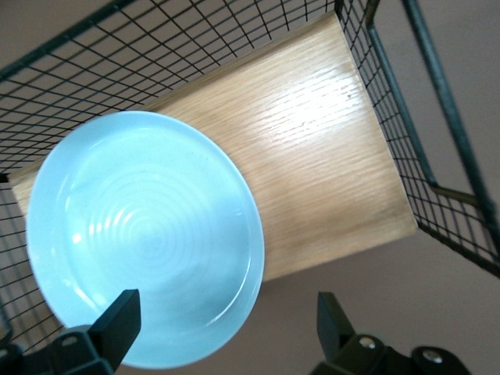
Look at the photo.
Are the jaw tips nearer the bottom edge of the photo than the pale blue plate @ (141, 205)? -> yes
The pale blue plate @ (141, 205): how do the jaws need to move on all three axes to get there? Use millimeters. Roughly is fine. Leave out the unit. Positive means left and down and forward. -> 73, -39, 73
